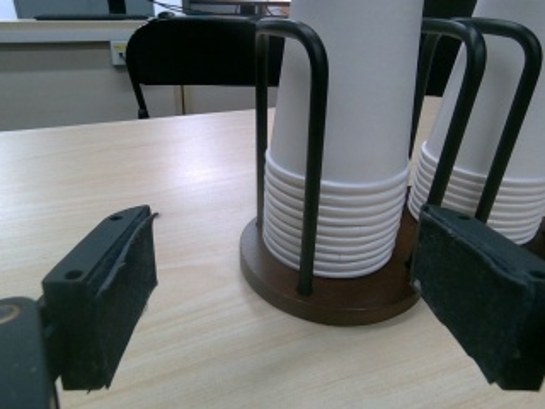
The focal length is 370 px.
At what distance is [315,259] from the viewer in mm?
190

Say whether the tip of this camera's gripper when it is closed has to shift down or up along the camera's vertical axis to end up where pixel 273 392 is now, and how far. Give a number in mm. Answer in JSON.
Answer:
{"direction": "down", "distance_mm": 69}

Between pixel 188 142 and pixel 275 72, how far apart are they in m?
0.657

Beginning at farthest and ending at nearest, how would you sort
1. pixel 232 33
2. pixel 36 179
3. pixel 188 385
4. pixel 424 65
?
pixel 232 33 → pixel 36 179 → pixel 424 65 → pixel 188 385

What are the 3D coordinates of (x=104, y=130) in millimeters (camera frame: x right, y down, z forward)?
(-206, -91, 439)

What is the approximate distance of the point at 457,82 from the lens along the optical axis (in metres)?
0.215

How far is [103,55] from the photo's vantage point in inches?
53.26

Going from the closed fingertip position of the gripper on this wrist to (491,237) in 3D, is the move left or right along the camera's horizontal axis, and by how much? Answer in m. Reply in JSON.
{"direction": "right", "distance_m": 0.046}

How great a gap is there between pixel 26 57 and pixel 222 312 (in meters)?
1.475

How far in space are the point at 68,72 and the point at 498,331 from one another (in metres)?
1.576

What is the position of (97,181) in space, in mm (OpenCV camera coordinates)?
(-154, -20, 315)

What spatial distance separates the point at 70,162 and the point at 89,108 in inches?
48.47

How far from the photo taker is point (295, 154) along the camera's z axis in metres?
0.176

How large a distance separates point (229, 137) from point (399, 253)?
27.3 centimetres

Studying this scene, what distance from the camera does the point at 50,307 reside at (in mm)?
63

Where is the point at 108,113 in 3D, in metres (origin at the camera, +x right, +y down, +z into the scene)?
(-0.664, -0.368, 1.448)

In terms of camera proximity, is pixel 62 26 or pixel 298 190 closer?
pixel 298 190

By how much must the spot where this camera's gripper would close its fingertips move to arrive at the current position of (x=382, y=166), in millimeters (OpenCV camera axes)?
(48, -25, 58)

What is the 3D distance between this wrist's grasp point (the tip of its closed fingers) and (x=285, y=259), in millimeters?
90

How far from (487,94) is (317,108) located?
111 millimetres

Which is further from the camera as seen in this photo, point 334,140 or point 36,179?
point 36,179

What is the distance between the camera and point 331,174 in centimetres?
17.0

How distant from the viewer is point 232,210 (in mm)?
279

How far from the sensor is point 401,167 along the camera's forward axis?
7.08 inches

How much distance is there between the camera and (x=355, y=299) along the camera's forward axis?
184 millimetres

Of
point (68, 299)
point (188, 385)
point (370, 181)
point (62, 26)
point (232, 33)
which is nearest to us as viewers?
point (68, 299)

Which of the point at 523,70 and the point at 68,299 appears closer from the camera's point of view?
the point at 68,299
